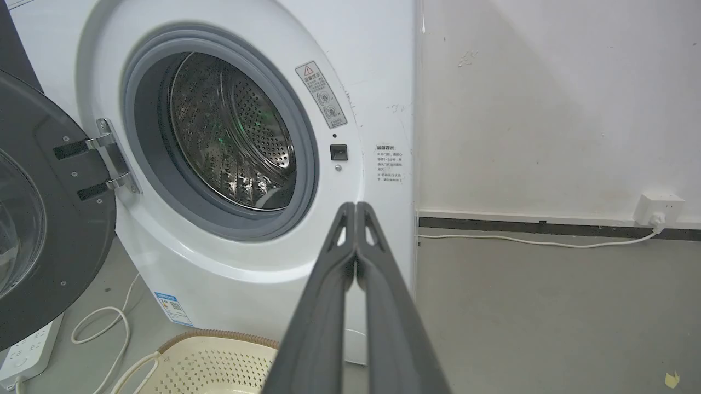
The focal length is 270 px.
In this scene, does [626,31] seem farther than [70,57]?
Yes

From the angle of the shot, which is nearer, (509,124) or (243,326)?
(243,326)

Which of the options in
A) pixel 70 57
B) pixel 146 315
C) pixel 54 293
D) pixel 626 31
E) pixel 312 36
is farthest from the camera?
pixel 146 315

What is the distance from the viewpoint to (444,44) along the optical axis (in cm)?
71.2

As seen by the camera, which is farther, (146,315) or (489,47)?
(146,315)

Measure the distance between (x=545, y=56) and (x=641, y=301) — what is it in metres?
0.65

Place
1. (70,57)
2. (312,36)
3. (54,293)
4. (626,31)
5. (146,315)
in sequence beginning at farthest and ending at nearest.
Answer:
(146,315) → (626,31) → (54,293) → (70,57) → (312,36)

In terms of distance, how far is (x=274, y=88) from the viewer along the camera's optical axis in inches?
13.10

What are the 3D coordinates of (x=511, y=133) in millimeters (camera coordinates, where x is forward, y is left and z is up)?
(758, -466, 175)

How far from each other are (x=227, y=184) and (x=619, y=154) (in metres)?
1.03

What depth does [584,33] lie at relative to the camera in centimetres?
61.6

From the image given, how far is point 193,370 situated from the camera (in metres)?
0.53

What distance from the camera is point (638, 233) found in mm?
770

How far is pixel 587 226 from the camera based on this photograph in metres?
0.80

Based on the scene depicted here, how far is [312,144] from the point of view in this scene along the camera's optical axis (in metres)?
0.36

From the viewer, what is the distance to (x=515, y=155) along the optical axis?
2.565 ft

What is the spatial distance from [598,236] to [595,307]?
0.29m

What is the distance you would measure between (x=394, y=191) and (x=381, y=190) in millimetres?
16

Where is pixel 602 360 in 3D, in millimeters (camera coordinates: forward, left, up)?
(518, -520, -342)

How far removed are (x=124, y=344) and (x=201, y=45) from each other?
781 millimetres

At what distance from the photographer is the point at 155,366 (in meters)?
0.47

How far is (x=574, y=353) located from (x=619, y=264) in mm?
366

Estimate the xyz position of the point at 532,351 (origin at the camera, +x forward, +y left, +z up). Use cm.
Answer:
(55.7, -39.3, -33.7)
